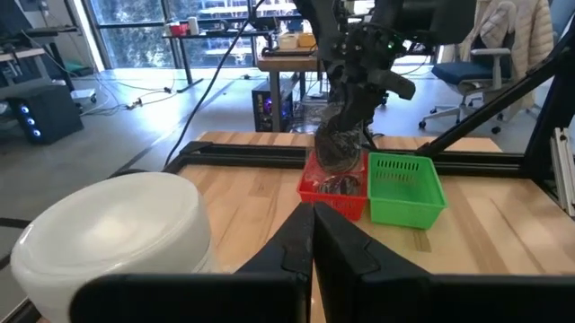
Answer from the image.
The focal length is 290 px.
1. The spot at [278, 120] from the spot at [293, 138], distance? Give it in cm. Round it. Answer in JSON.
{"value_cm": 147}
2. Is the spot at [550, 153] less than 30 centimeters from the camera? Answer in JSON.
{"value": false}
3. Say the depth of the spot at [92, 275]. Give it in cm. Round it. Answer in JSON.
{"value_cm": 14}
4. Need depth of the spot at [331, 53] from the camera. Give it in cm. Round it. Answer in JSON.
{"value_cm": 40}
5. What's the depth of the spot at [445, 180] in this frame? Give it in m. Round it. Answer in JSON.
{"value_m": 0.57}
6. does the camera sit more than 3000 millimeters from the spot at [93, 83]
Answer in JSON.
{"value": true}
